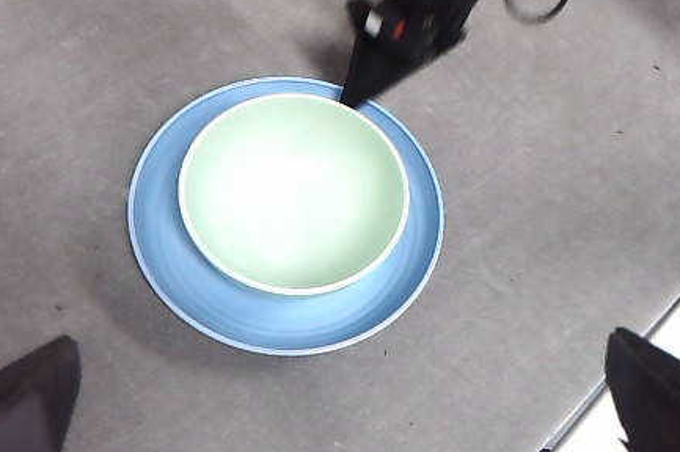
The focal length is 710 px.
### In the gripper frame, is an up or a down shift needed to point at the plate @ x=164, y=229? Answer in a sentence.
In the gripper's own frame, the vertical direction toward the plate @ x=164, y=229 is down.

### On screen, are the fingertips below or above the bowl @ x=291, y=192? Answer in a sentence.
The fingertips appear below the bowl @ x=291, y=192 in the photo.

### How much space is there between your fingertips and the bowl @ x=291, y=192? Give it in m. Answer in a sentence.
Measured from the fingertips, the bowl @ x=291, y=192 is 0.355 m away.

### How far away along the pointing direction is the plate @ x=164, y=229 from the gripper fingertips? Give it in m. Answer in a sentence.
The approach depth from the fingertips to the plate @ x=164, y=229 is about 0.306 m.

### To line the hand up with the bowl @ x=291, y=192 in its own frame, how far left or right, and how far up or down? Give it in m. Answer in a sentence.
In the gripper's own frame, pointing the fingers straight at the bowl @ x=291, y=192 calls for a shift of 0.038 m to the left and 0.102 m down.

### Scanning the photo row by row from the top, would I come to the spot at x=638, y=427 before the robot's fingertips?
No.

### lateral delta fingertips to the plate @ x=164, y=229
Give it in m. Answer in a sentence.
The side offset from the fingertips to the plate @ x=164, y=229 works out to 0.116 m to the left.

